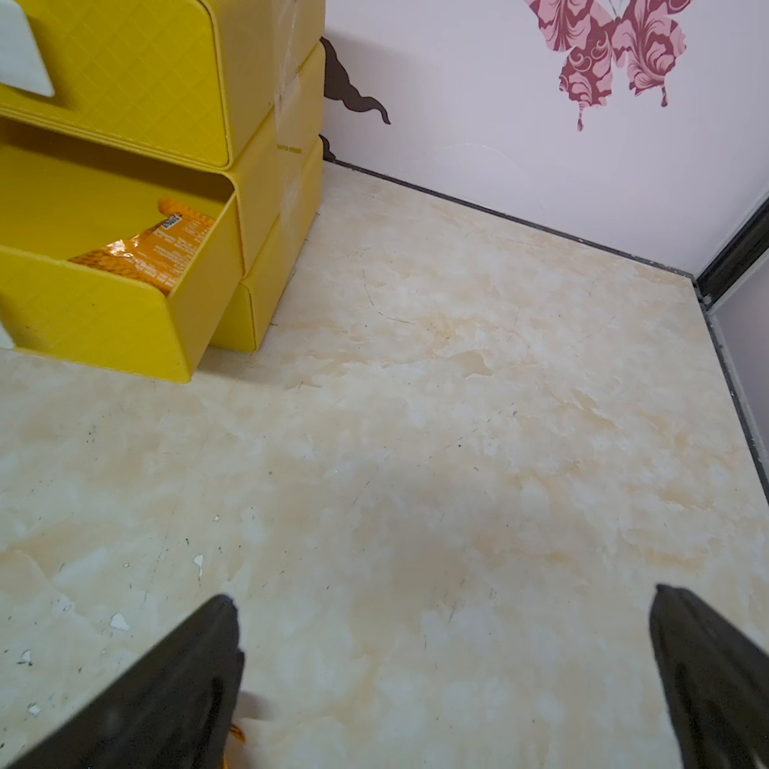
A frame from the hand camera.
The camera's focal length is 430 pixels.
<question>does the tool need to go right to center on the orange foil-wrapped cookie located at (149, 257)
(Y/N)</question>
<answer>N</answer>
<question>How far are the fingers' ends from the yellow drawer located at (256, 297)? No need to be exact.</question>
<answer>approximately 0.28 meters</answer>
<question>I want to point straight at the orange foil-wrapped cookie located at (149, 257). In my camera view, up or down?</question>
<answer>up</answer>
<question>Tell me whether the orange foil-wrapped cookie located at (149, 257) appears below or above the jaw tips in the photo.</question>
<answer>above</answer>
